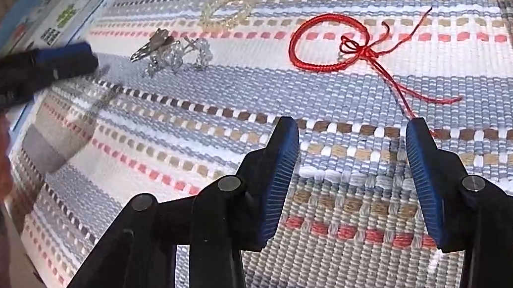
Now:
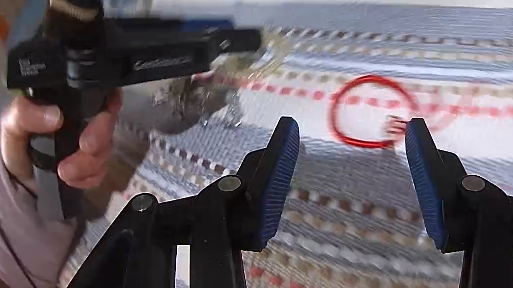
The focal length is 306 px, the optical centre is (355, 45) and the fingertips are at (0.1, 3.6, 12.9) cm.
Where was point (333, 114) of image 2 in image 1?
[293, 48]
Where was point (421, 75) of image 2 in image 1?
[375, 12]
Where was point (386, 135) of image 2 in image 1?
[341, 60]
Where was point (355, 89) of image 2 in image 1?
[314, 27]
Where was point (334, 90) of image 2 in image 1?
[295, 29]
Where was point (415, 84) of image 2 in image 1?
[369, 19]
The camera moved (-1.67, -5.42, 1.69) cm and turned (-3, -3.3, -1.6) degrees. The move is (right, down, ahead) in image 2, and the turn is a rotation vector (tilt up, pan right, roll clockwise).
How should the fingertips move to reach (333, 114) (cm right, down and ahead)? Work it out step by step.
Match in image 1: (293, 48)
Lens distortion: small
Corrected for the turn = (293, 48) rotated by (3, 3.3, 1.6) degrees = (311, 31)
Parallax in y = 31 - 114 = -83 px
Pixels from centre = 31 - 45 = -14 px
Depth = (focal length * move down - pixels from centre * move ahead) / parallax = (306 * (-5.42) - (-14) * 1.69) / (-83) = (-1658.52 - (-23.66)) / (-83) = -1634.86 / (-83) = 19.7 cm
Right of the camera = (x - centre x) * depth / focal length = (333 - 355) * 19.7 / 306 = -1.4 cm
Down from the camera = (y - centre y) * depth / focal length = (114 - 45) * 19.7 / 306 = 4.4 cm
From the fingertips = (right, down, depth) - fingertips = (-1.4, 4.4, 19.7) - (0.1, 3.6, 12.9) = (-1.5, 0.8, 6.8) cm
Is that point where the fingertips would close? no
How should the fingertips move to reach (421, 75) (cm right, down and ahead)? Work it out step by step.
Match in image 1: (375, 12)
Lens distortion: small
Corrected for the turn = (375, 12) rotated by (3, 3.3, 1.6) degrees = (394, -4)
Parallax in y = -4 - 75 = -79 px
Pixels from centre = -4 - 45 = -49 px
Depth = (focal length * move down - pixels from centre * move ahead) / parallax = (306 * (-5.42) - (-49) * 1.69) / (-79) = (-1658.52 - (-82.81)) / (-79) = -1575.71 / (-79) = 19.9 cm
Right of the camera = (x - centre x) * depth / focal length = (421 - 355) * 19.9 / 306 = 4.3 cm
Down from the camera = (y - centre y) * depth / focal length = (75 - 45) * 19.9 / 306 = 2.0 cm
From the fingertips = (right, down, depth) - fingertips = (4.3, 2.0, 19.9) - (0.1, 3.6, 12.9) = (4.2, -1.6, 7.0) cm
Is that point where the fingertips would close? no
